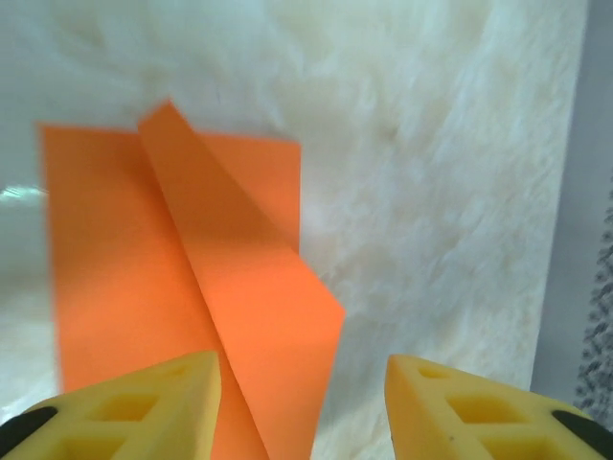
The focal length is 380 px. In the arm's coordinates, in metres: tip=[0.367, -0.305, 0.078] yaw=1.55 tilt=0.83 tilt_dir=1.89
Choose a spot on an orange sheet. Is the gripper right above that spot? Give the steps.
Orange sheet: pixel (149, 292)
Spot straight below the gripper: (179, 302)
Gap right in the image ≈ -0.010 m
Gap up in the image ≈ 0.007 m
Image right, in the arm's axes = (cos(yaw), sin(yaw)) = (cos(1.55), sin(1.55)) = (0.021, 1.000)
Image up, in the arm's axes = (-sin(yaw), cos(yaw)) = (-1.000, 0.021)
Move = gap right * image right + gap up * image up = -0.010 * (0.021, 1.000) + 0.007 * (-1.000, 0.021) = (-0.007, -0.010) m
New position = tip + move = (0.367, -0.305) + (-0.007, -0.010) = (0.360, -0.315) m
Length of the move = sqrt((-0.007)^2 + (-0.010)^2) = 0.012 m
Lined up (within 0.02 m)? 0.012 < 0.02, so yes
